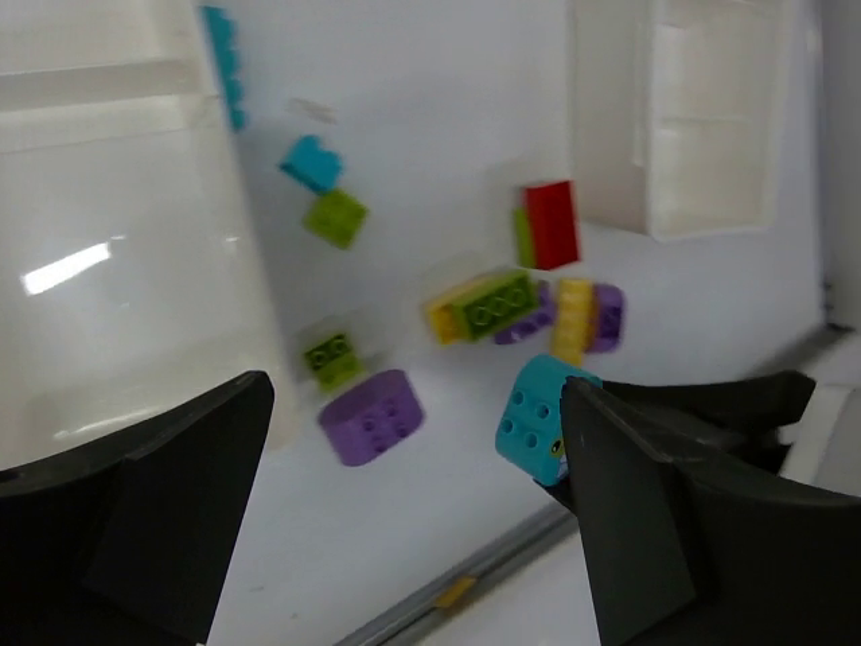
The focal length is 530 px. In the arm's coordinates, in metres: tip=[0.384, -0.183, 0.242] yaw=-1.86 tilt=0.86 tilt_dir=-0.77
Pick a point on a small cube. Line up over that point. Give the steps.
Small cube: at (337, 216)
Where the gripper would land: (261, 309)
Error right in the picture: about 0.048 m
Error up in the picture: about 0.061 m
Picture right, in the arm's axes = (cos(yaw), sin(yaw)) = (cos(-1.86), sin(-1.86)) = (-0.285, -0.958)
Picture up, in the arm's axes = (-sin(yaw), cos(yaw)) = (0.958, -0.285)
Move = error right * picture right + error up * picture up = 0.048 * (-0.285, -0.958) + 0.061 * (0.958, -0.285) = (0.045, -0.063) m
New position = tip + move = (0.384, -0.183) + (0.045, -0.063) = (0.429, -0.246) m
Distance to move = sqrt(0.045^2 + (-0.063)^2) = 0.077 m
Lined up before moving (within 0.02 m)? 0.077 >= 0.02, so no
